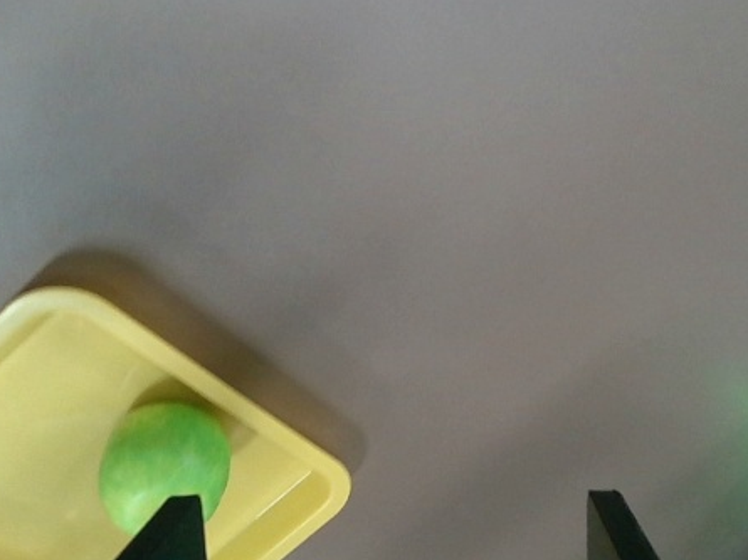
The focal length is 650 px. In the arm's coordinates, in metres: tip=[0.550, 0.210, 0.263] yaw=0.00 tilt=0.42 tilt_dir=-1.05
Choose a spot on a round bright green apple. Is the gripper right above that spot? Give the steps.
Round bright green apple: at (168, 449)
Going straight down, the gripper lands at: (321, 172)
Error right in the picture: about -0.111 m
Error up in the picture: about -0.151 m
Picture right, in the arm's axes = (cos(yaw), sin(yaw)) = (cos(0.00), sin(0.00)) = (1.000, 0.000)
Picture up, in the arm's axes = (-sin(yaw), cos(yaw)) = (0.000, 1.000)
Move = error right * picture right + error up * picture up = -0.111 * (1.000, 0.000) + (-0.151) * (0.000, 1.000) = (-0.111, -0.151) m
New position = tip + move = (0.550, 0.210) + (-0.111, -0.151) = (0.439, 0.059) m
Length of the move = sqrt((-0.111)^2 + (-0.151)^2) = 0.187 m
Lined up (within 0.02 m)? 0.187 >= 0.02, so no
